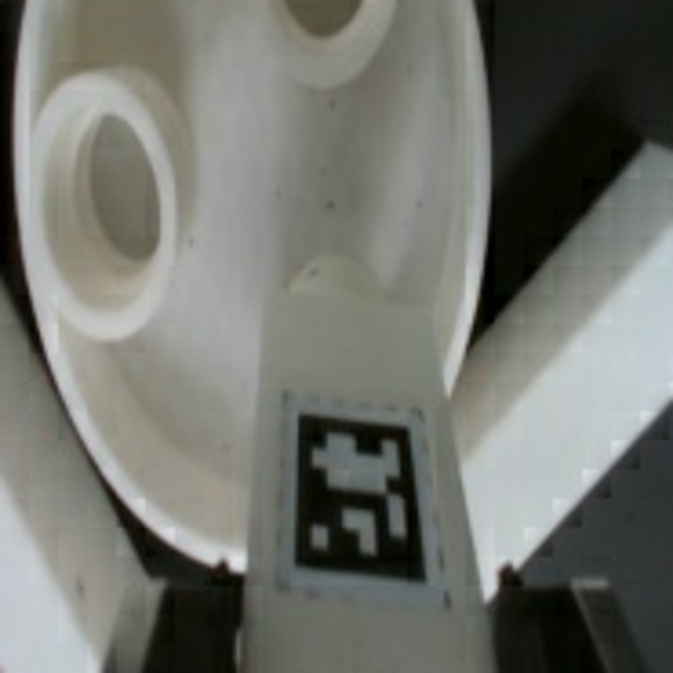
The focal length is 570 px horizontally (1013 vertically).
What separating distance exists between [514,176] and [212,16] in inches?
3.22

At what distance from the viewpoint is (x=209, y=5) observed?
5.66 inches

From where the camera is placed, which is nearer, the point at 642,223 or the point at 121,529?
the point at 642,223

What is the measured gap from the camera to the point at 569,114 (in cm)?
15.1

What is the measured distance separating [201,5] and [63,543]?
0.083 meters

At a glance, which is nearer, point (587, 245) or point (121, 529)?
point (587, 245)

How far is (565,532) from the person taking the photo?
0.170 meters

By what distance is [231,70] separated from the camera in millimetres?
146

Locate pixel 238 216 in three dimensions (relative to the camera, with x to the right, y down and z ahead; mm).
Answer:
(-26, -18, 152)

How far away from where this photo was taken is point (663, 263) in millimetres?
126

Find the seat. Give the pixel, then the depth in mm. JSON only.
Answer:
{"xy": [260, 245], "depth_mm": 154}

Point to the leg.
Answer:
(365, 500)

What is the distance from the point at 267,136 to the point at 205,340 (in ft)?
0.118

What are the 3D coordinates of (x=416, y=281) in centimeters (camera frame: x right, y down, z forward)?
(2.2, -0.8, 15.5)

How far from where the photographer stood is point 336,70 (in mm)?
144

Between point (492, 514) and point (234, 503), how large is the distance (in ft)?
0.229

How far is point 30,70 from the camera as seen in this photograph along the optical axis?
0.130 meters

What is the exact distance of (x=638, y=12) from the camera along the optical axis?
14.7cm

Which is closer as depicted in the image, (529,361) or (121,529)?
(529,361)
